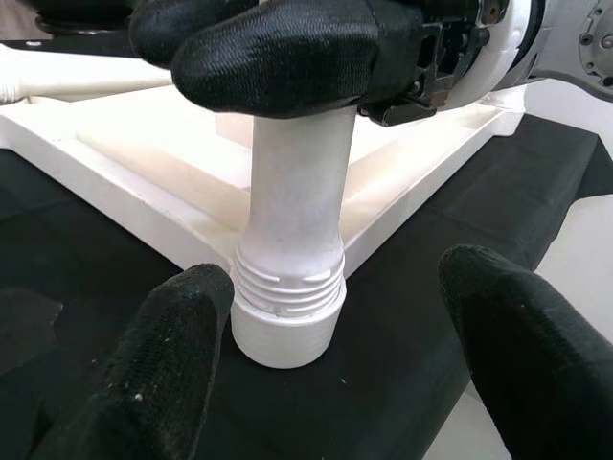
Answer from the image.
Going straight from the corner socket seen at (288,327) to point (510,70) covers 143 millimeters.
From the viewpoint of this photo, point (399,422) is 195 millimeters away.
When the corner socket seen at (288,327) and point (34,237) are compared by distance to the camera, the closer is the corner socket seen at (288,327).
